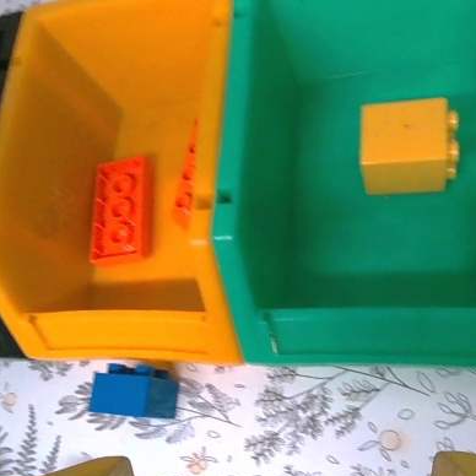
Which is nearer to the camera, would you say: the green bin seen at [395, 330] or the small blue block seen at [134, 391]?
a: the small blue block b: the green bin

b

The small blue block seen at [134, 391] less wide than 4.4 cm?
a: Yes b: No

a

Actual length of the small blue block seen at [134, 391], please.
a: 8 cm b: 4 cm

b

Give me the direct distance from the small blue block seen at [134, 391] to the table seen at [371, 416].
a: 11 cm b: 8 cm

a

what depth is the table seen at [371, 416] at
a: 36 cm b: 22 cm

b

